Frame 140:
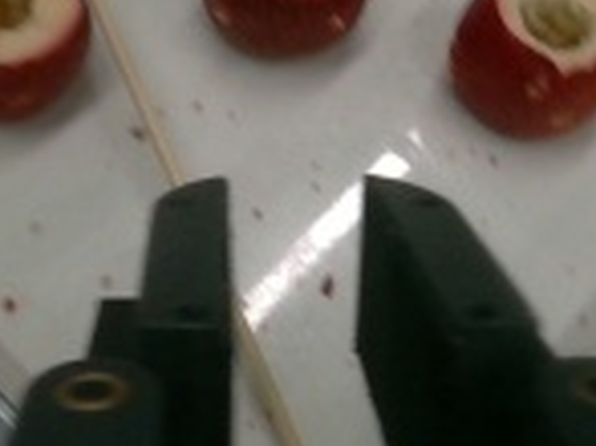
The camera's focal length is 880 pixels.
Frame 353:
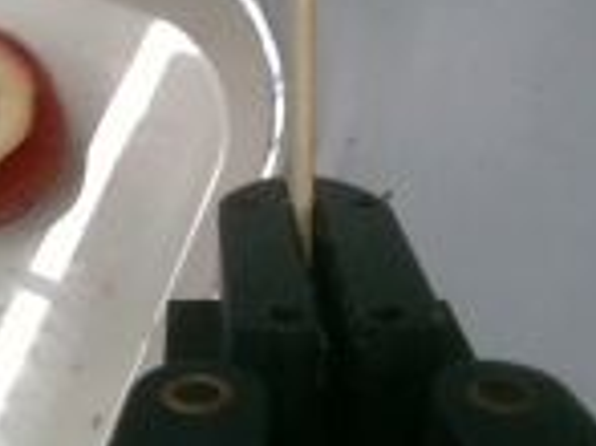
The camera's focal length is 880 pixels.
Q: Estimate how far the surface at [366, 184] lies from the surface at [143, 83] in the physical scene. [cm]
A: Looks like 4.0 centimeters.
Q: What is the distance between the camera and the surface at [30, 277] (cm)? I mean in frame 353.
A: 13.7 centimeters from the camera.
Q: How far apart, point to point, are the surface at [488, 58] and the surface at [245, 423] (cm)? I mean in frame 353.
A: 10.3 centimeters
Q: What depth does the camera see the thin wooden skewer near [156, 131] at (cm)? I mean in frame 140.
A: Roughly 15.5 centimeters.
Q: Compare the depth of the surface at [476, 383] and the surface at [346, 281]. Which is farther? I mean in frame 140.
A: Farther: the surface at [346, 281]
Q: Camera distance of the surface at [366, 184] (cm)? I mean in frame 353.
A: Estimated at 14.6 centimeters.
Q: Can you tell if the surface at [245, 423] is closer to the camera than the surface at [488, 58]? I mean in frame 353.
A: Yes.
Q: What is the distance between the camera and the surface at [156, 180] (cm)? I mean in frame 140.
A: It's 15.1 centimeters away.
